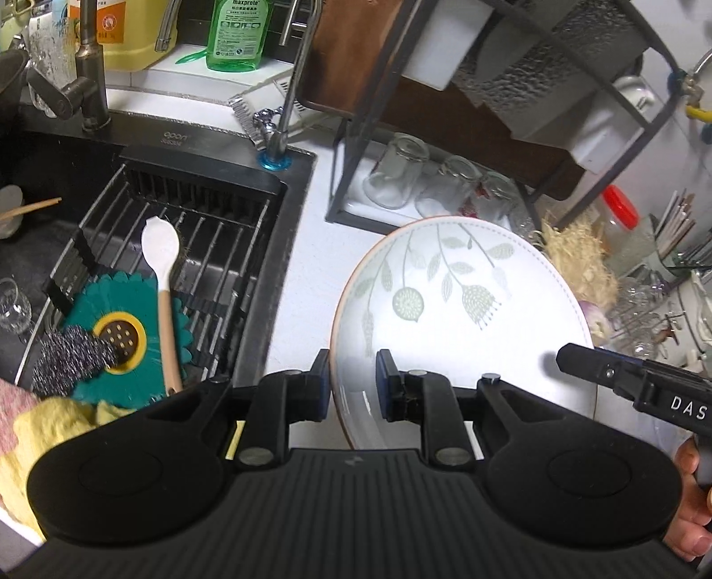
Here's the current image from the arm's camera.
what is distance between the leaf-print plate located at x=459, y=311 and the surface at x=541, y=92
Report lengths in cm. Return JSON. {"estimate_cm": 22.8}
Estimate the camera's range to the teal flower-shaped mat located at x=132, y=351. Report lengths in cm. Return JSON. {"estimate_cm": 30.5}
